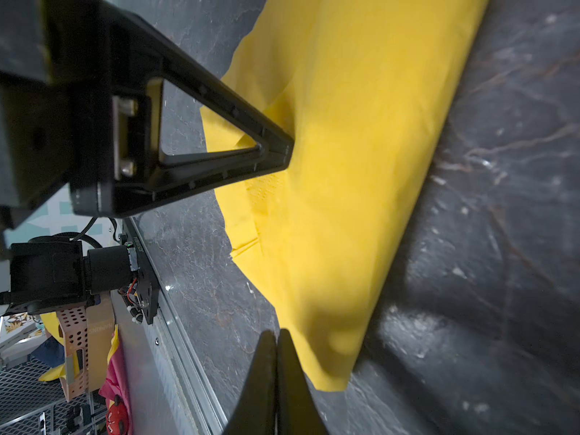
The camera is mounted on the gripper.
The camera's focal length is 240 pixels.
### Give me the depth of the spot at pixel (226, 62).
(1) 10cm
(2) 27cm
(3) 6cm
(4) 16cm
(4) 16cm

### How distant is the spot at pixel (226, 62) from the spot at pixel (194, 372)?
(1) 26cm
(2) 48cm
(1) 26cm

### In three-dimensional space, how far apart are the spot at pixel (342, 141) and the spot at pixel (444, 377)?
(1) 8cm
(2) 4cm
(1) 8cm

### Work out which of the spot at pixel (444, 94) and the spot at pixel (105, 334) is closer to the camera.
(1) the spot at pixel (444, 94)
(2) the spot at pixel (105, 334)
(1) the spot at pixel (444, 94)

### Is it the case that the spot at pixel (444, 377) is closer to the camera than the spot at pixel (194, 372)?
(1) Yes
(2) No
(1) Yes

